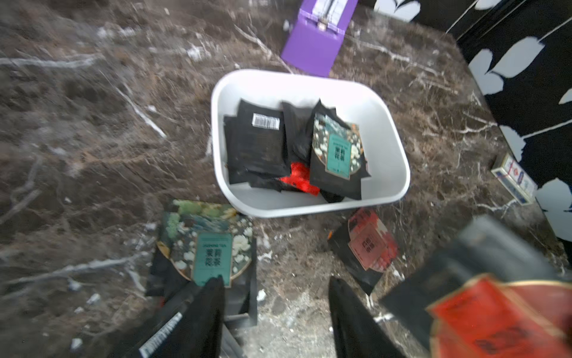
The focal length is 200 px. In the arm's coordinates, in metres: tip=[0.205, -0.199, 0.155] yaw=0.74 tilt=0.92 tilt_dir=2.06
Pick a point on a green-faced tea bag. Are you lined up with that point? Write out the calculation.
Green-faced tea bag: at (205, 244)
Going straight down, the gripper lands at: (242, 276)
Offset right in the image ≈ -0.040 m
Offset up in the image ≈ 0.029 m
Image right, in the arm's axes = (cos(yaw), sin(yaw)) = (cos(0.74), sin(0.74)) = (0.738, 0.674)
Image up, in the arm's axes = (-sin(yaw), cos(yaw)) = (-0.674, 0.738)
Move = offset right × image right + offset up × image up = -0.040 × (0.738, 0.674) + 0.029 × (-0.674, 0.738) = (-0.049, -0.006) m
Target = tip + move = (0.205, -0.199) + (-0.049, -0.006) = (0.156, -0.205) m
Distance to move = √((-0.049)² + (-0.006)²) = 0.049 m
Lined up (within 0.02 m)? 0.049 ≥ 0.02, so no
